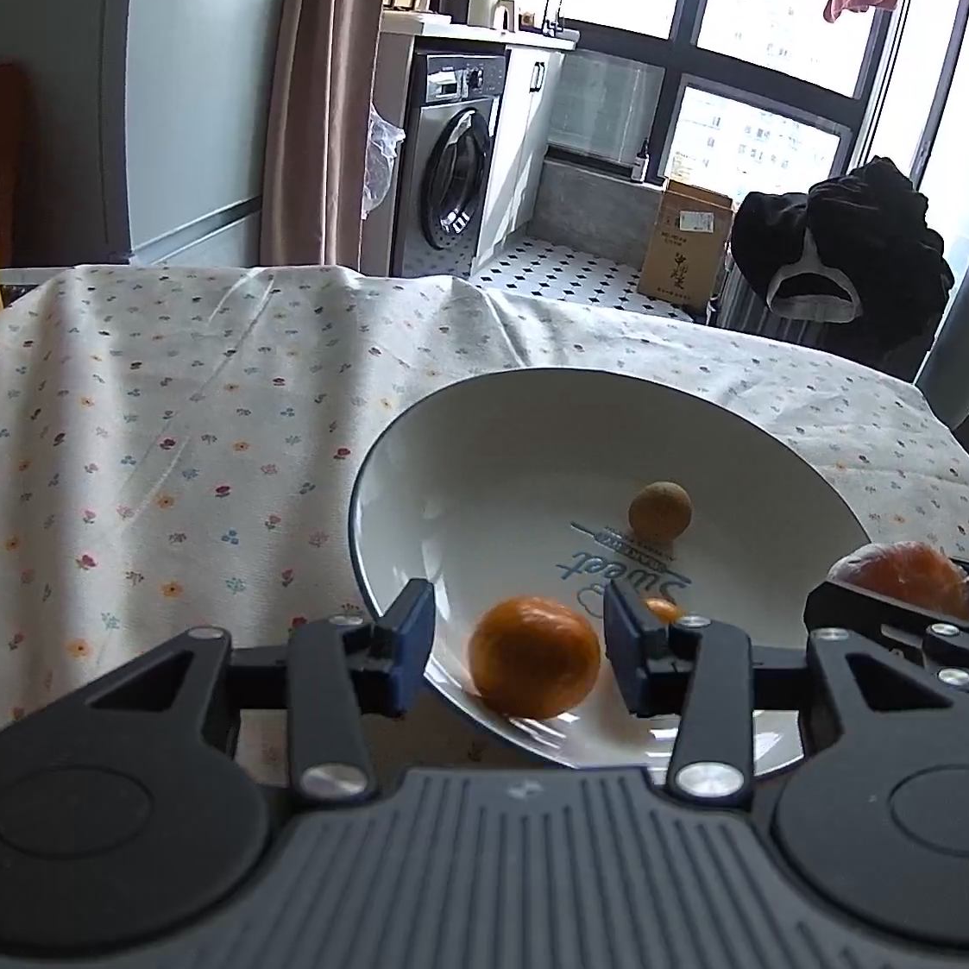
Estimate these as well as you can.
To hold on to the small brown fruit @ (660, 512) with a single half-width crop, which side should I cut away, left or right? left
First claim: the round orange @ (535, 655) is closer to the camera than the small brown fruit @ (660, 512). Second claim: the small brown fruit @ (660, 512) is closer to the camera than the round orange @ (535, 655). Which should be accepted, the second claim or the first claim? the first claim
